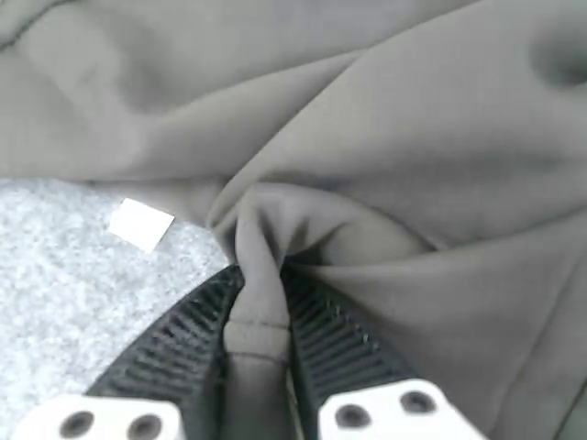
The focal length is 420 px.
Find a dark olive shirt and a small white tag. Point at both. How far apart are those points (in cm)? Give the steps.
Dark olive shirt: pixel (384, 137), depth ≈ 13.1 cm
Small white tag: pixel (140, 225), depth ≈ 12.4 cm
Gap across the image ≈ 7.9 cm
Depth gap = 13.1 - 12.4 = 0.7 cm
Distance = √(gap across the image² + depth gap²) = √(7.9² + 0.7²) = 7.9 cm
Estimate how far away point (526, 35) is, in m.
0.127
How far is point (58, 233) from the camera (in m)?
0.123
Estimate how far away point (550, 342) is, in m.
0.149
